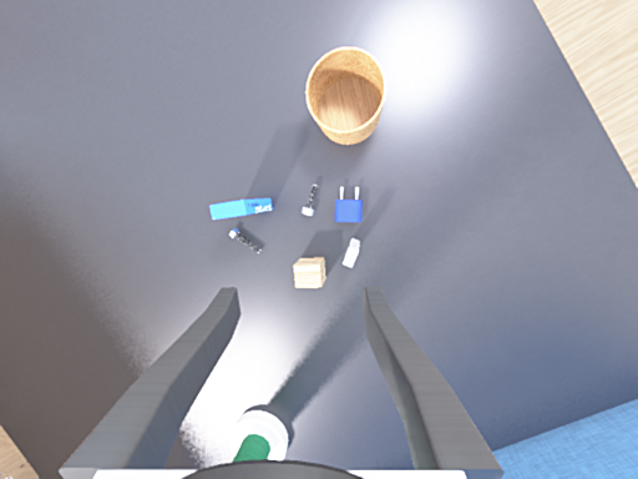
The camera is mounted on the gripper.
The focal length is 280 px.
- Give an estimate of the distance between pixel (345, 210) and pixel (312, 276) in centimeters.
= 9
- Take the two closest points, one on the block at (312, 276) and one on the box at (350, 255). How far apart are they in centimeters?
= 3
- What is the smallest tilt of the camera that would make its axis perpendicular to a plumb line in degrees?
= 77
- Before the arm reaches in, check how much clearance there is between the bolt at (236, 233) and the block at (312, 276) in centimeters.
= 5
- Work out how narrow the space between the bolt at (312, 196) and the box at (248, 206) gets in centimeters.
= 4
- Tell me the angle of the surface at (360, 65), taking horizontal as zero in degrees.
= 90
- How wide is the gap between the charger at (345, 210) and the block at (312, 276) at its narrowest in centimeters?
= 5
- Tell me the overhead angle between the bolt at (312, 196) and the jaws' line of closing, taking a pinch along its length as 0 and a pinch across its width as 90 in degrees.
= 73
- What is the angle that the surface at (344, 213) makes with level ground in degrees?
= 3
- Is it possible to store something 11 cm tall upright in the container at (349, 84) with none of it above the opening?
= No.
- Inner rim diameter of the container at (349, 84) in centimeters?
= 8
